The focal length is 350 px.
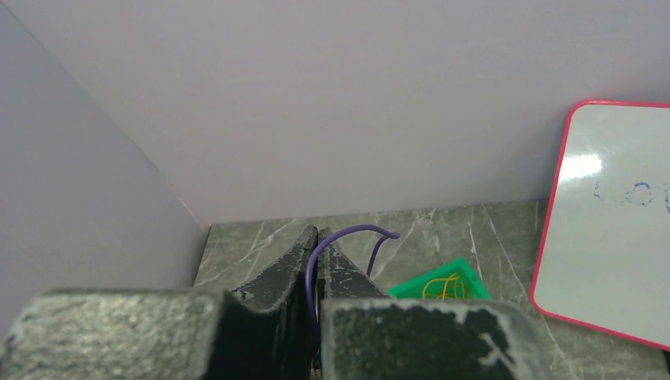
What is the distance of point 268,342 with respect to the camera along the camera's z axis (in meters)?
0.049

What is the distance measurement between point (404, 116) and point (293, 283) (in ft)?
1.447

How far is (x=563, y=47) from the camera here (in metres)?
0.403

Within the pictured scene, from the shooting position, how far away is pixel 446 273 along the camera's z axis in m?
0.479

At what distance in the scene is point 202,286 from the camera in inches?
24.71

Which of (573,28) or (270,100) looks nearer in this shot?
(573,28)

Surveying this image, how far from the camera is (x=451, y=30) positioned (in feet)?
1.296

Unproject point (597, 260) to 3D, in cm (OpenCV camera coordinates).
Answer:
(34.8, 9.4, 45.2)

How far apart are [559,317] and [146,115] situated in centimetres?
66.2

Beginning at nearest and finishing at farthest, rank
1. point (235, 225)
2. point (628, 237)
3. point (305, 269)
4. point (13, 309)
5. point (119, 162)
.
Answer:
point (305, 269) → point (13, 309) → point (628, 237) → point (119, 162) → point (235, 225)

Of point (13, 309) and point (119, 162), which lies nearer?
point (13, 309)

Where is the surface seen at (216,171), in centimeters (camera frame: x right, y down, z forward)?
(-20.8, -3.3, 60.1)

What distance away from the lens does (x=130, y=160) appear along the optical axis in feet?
1.802

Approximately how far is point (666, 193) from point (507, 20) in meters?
0.291

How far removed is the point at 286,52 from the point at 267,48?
0.078ft

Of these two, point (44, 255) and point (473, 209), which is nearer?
point (44, 255)

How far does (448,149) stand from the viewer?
53.5 centimetres

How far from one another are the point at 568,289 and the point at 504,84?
291mm

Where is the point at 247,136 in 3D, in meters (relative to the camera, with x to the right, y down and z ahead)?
(-0.136, -0.082, 0.536)

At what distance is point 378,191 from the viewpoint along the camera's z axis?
2.024 feet

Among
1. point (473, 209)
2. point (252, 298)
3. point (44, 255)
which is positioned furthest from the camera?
point (473, 209)

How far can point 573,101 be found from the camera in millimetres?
459

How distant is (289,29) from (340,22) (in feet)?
0.195
